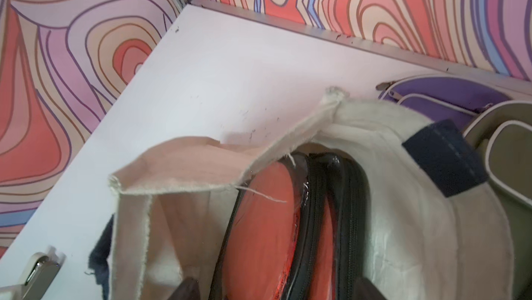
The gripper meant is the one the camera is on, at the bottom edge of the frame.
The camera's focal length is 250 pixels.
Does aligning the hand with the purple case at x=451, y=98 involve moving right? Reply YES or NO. YES
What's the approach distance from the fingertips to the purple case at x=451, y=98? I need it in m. 0.268
